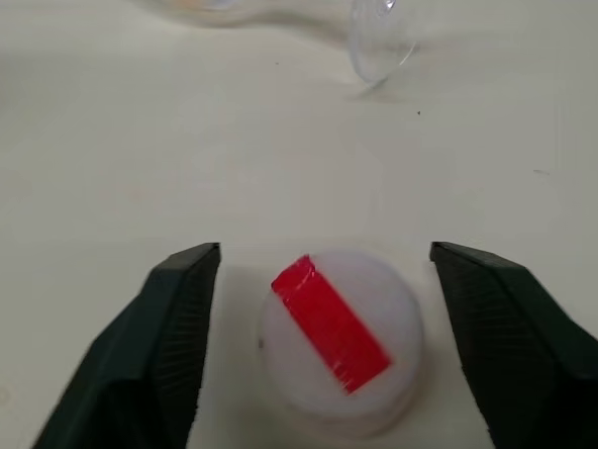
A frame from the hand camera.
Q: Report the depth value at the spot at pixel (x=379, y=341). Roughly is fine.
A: 9 cm or so.
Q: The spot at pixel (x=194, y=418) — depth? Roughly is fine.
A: Estimated at 8 cm.
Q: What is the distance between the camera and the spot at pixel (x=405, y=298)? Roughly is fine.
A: Looks like 10 cm.
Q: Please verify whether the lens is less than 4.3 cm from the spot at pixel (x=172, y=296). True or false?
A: False.
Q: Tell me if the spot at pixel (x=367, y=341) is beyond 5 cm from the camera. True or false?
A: True.
